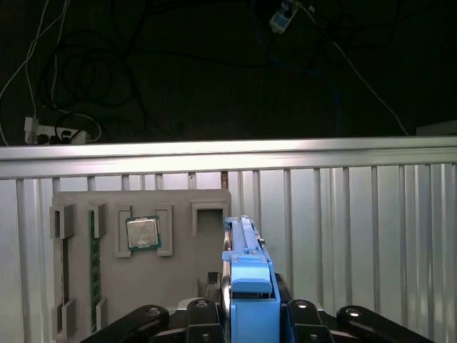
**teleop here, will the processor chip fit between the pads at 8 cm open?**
yes

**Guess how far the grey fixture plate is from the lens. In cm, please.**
33.8

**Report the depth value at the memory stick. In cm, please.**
31.0

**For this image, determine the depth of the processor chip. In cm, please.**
32.1

